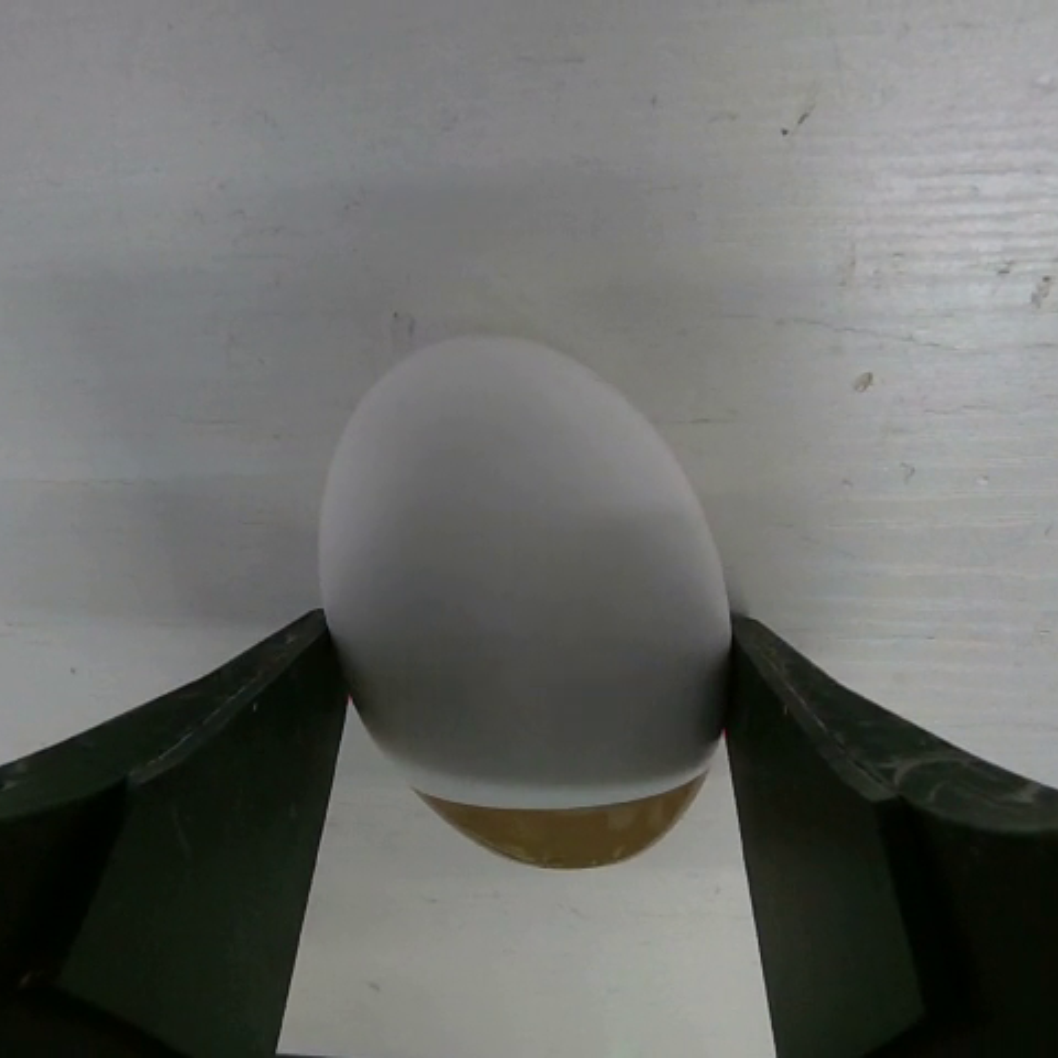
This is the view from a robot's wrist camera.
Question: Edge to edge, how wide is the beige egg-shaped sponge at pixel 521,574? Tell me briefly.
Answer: Measured across, the beige egg-shaped sponge at pixel 521,574 comes to 63 millimetres.

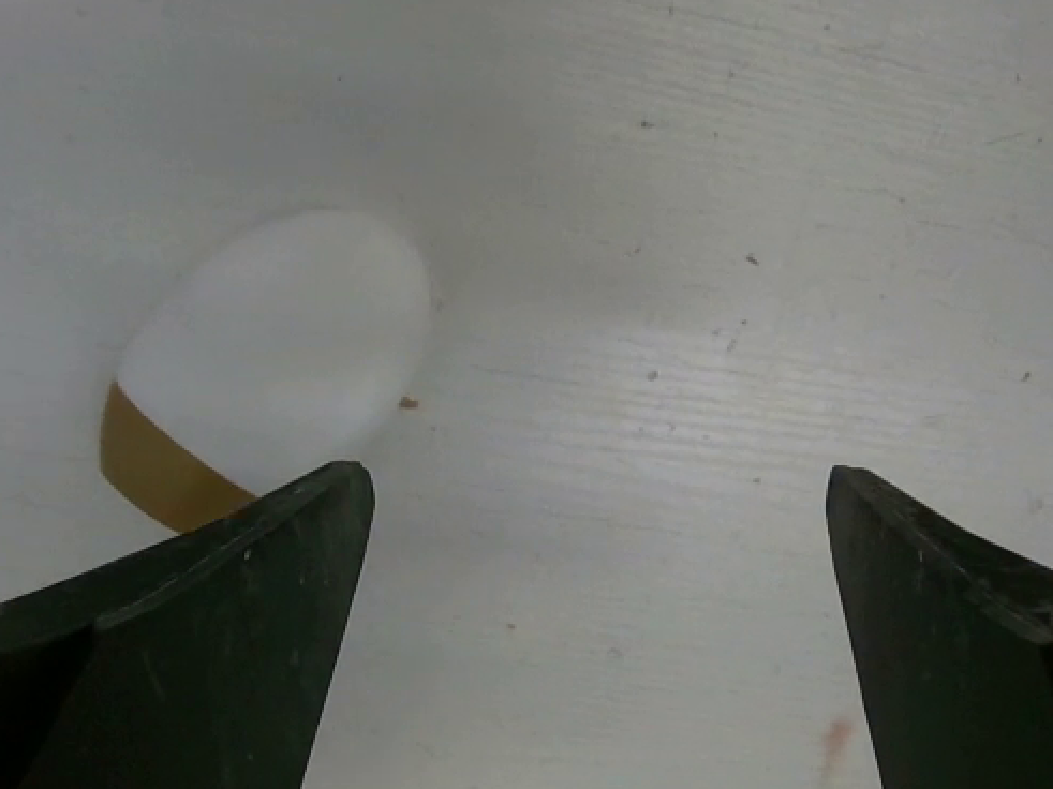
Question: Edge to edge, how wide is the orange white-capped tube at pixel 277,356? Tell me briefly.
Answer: Measured across, the orange white-capped tube at pixel 277,356 comes to 64 millimetres.

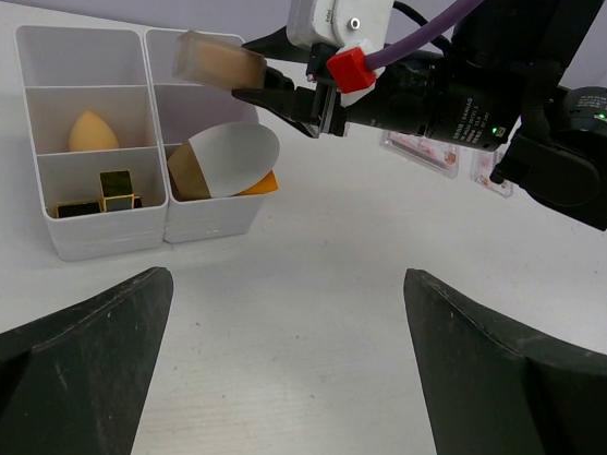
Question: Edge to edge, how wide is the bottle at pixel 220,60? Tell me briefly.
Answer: Measured across, the bottle at pixel 220,60 comes to 35 millimetres.

